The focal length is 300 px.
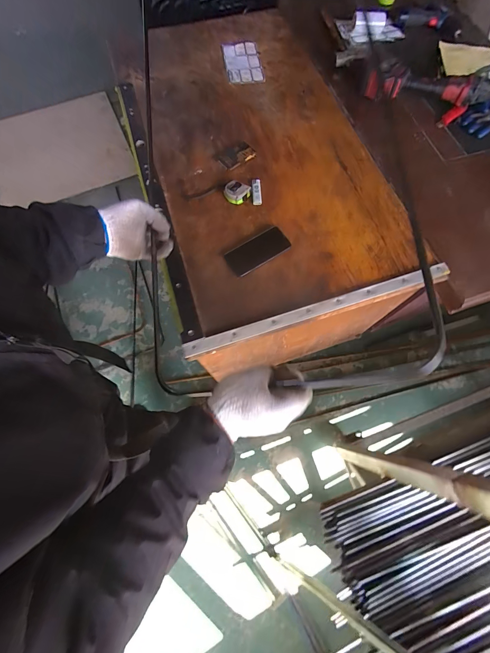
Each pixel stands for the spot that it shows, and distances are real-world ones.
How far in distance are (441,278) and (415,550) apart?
62.9cm

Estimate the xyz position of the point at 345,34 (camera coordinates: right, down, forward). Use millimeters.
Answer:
(372, -1085, 1002)

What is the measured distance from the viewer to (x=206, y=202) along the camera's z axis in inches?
29.37

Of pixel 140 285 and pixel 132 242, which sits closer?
pixel 132 242

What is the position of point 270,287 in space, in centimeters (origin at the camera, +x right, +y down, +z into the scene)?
(6.1, -9.7, 68.8)

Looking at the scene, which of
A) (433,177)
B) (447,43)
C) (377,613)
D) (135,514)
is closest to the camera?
(135,514)

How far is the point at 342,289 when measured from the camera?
0.682m

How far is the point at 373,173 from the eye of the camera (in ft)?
2.624

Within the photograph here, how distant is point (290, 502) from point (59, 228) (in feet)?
4.152

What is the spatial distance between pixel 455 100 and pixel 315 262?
717mm

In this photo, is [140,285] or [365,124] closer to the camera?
[365,124]

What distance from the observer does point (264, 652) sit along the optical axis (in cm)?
110.5

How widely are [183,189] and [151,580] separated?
787 mm

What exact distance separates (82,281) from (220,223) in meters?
1.092

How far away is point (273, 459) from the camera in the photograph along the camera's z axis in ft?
4.207

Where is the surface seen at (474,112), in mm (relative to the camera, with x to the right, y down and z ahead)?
(709, -665, 841)

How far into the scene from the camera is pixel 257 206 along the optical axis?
29.69 inches

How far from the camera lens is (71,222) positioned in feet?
1.479

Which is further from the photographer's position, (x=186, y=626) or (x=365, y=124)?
(x=186, y=626)

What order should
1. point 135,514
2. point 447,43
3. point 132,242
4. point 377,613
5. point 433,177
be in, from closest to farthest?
point 135,514, point 132,242, point 377,613, point 433,177, point 447,43

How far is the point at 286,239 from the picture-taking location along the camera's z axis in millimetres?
714

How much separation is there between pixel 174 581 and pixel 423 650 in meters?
0.879

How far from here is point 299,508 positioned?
1237 mm
